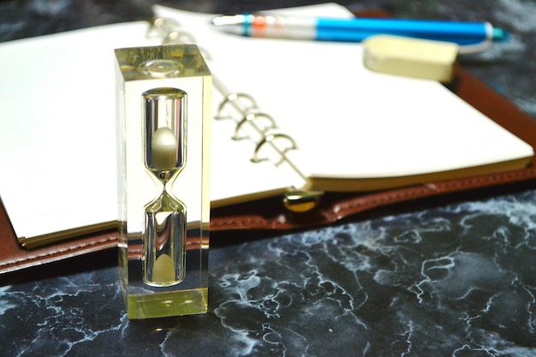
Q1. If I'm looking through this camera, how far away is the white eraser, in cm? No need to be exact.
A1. 56

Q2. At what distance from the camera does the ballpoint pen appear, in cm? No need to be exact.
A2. 61

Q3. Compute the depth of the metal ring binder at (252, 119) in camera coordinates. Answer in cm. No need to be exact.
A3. 50

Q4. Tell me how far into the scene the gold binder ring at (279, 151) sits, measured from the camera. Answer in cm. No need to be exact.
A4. 49

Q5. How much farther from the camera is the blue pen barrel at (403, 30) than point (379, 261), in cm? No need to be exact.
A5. 14

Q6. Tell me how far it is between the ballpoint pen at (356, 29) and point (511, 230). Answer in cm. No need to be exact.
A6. 17

